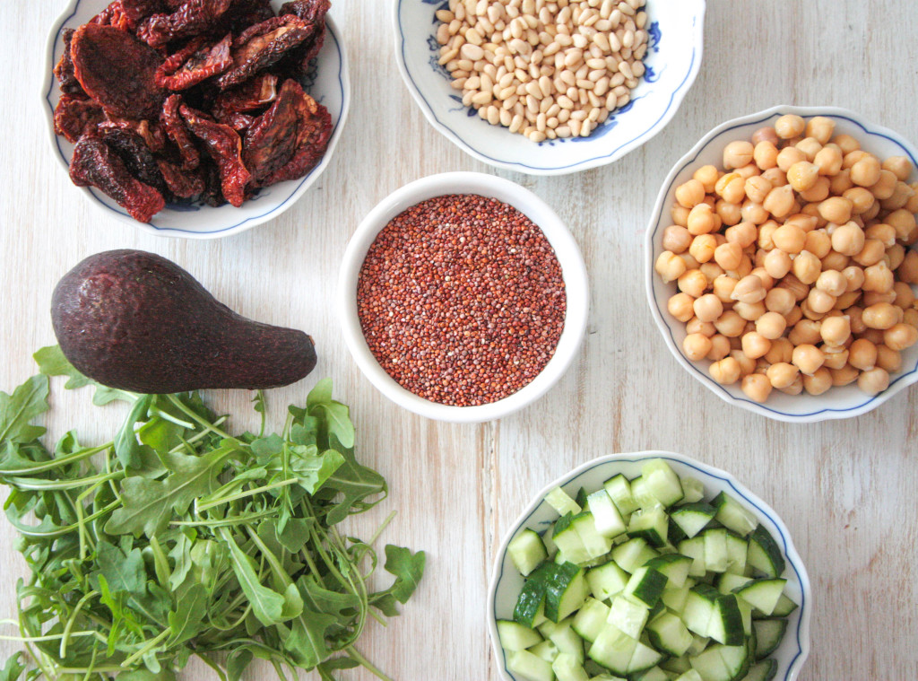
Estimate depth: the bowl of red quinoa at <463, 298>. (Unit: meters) I'd estimate 0.331 m.
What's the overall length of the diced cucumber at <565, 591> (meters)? Somewhere around 0.022 m.
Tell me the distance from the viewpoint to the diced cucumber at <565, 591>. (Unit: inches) 11.8 in from the camera.
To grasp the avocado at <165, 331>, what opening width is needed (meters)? It's about 0.047 m across.
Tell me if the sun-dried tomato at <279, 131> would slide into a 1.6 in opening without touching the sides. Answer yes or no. yes
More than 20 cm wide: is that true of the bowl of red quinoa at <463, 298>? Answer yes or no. no
